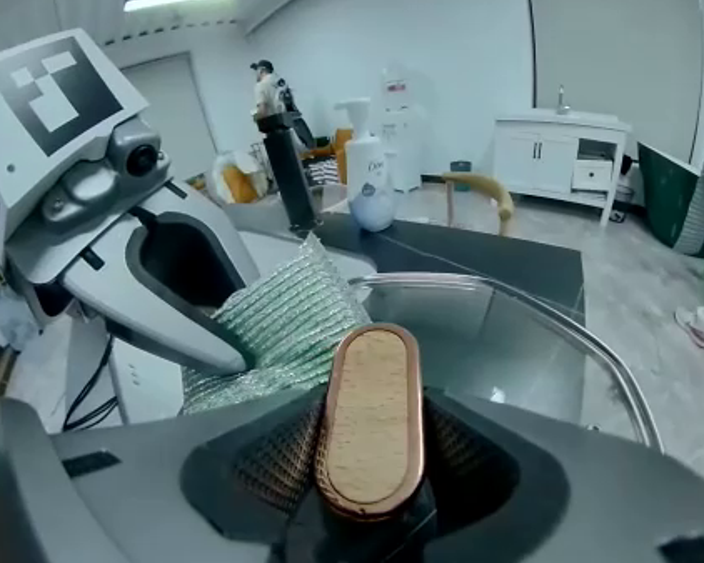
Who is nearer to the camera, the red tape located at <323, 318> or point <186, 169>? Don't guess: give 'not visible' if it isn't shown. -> not visible
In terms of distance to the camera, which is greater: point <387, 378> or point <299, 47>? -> point <299, 47>
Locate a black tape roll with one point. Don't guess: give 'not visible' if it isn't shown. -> not visible
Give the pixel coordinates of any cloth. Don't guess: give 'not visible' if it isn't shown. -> <281, 328>
